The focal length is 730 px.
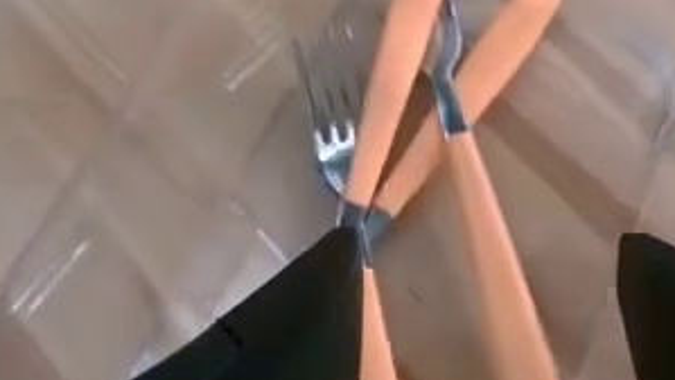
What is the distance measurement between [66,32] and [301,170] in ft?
0.378

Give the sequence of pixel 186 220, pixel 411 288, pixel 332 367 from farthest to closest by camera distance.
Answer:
pixel 186 220
pixel 411 288
pixel 332 367

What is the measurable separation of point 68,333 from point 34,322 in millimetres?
13

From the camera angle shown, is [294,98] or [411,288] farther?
[294,98]

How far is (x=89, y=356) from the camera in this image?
28.0 centimetres

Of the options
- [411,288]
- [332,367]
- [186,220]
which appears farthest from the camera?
[186,220]

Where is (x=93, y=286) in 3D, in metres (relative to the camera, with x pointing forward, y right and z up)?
(0.286, -0.088, -0.034)

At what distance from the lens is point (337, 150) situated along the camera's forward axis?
28.1 centimetres

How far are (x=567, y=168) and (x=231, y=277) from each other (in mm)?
133

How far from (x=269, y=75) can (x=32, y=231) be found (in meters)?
0.106

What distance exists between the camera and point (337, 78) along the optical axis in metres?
0.290

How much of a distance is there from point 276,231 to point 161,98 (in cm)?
7.3

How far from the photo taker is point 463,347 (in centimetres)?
25.9

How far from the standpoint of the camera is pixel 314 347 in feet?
0.243

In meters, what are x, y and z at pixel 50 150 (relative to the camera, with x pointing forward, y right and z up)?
(0.301, -0.110, 0.016)

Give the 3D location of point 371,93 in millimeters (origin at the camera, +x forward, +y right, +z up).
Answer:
(271, 13, 36)

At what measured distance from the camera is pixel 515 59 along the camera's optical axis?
0.278 meters

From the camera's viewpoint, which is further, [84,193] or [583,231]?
[84,193]

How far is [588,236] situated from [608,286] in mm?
20

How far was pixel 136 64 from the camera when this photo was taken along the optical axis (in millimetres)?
306

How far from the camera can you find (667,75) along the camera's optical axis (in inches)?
10.89

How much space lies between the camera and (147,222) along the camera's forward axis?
290mm
